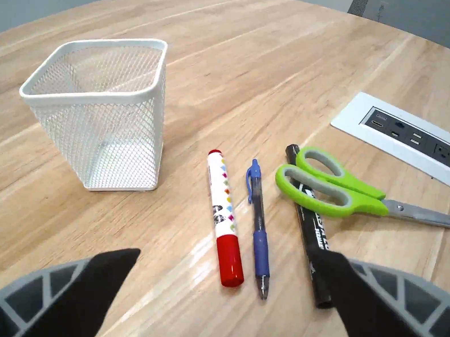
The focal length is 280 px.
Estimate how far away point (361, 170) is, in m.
0.293
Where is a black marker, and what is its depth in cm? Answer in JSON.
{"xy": [311, 224], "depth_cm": 22.4}
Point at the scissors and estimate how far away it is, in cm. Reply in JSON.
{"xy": [356, 196], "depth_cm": 23.4}
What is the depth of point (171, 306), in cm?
19.0
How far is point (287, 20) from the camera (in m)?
0.643
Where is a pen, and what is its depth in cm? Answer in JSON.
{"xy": [252, 175], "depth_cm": 26.7}
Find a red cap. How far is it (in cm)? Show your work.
Pixel: (227, 244)
Endpoints: (226, 235), (233, 287)
Size in the image = √((233 − 226)² + (287 − 235)²) = 52 px
Real size ≈ 3.8 cm
Depth = focal length × real size ÷ size in the image = 280 × 3.8 ÷ 52 = 20.5 cm
